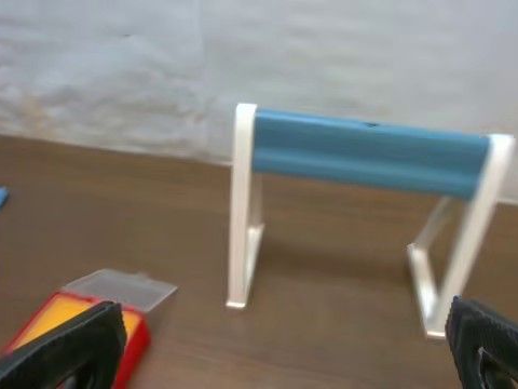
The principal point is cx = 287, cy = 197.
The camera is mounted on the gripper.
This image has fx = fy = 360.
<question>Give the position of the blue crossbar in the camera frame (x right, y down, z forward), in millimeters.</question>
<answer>95, -48, 399</answer>
